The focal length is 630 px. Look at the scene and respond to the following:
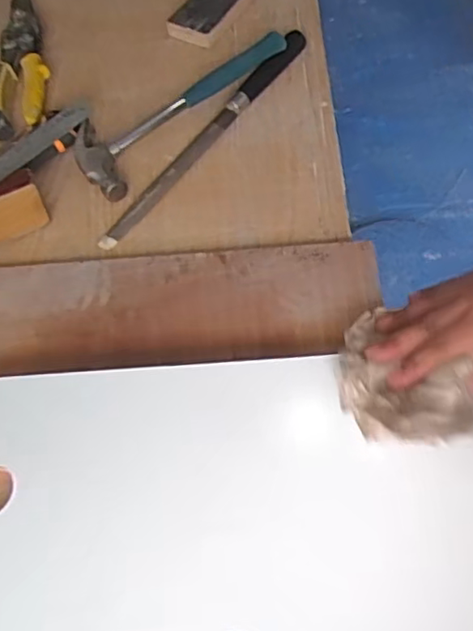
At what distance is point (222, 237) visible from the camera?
1.892 feet

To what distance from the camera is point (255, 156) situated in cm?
61.8

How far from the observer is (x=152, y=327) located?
1.734 ft

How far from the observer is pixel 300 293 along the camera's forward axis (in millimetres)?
533

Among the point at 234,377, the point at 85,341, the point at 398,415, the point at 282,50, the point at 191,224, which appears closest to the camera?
the point at 398,415

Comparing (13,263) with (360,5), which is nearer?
(13,263)

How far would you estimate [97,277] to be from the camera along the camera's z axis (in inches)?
21.93

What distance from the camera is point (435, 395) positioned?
0.41 m

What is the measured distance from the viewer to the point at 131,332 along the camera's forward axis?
52.9 centimetres

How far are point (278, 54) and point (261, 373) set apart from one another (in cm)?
36.8

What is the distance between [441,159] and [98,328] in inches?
42.19

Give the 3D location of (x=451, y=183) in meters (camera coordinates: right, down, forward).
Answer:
(0.468, -0.288, 1.329)

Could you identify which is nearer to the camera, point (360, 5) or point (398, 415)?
point (398, 415)

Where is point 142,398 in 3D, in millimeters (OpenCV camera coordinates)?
(-69, 61, 474)

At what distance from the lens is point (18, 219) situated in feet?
1.92

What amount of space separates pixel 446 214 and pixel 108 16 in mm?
824

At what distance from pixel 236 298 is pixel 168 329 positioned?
62 mm

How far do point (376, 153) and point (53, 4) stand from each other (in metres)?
0.82

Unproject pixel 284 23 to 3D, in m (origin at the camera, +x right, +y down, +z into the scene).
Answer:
(0.057, -0.347, 0.728)

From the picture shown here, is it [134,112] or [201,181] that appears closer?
[201,181]

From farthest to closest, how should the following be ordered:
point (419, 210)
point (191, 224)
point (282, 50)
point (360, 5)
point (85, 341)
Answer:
1. point (360, 5)
2. point (419, 210)
3. point (282, 50)
4. point (191, 224)
5. point (85, 341)

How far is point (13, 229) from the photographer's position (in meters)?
0.59

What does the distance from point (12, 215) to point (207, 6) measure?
1.122ft
